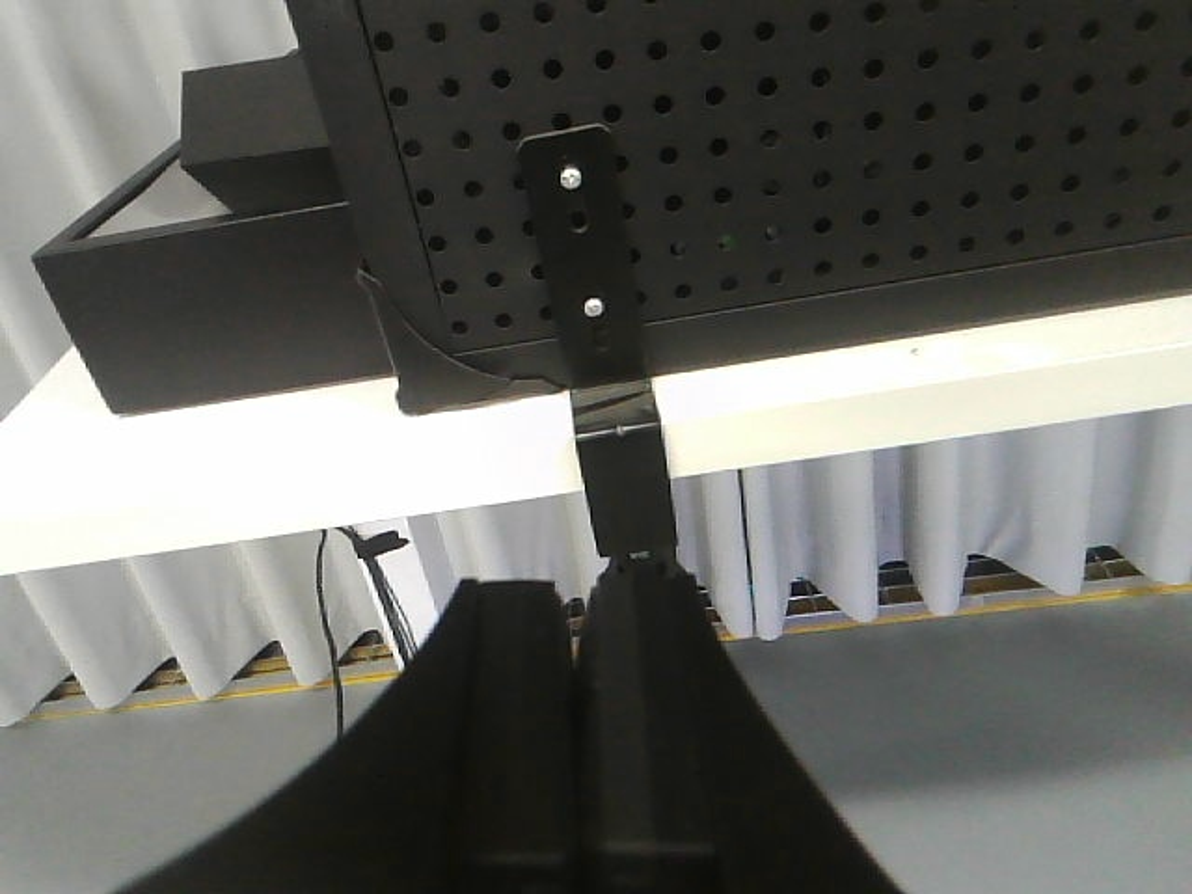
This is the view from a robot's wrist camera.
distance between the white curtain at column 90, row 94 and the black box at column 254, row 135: 80.6 cm.
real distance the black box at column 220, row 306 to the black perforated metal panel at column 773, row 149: 21.6 cm.
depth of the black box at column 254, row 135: 34.3 cm.
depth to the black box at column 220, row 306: 35.9 cm.
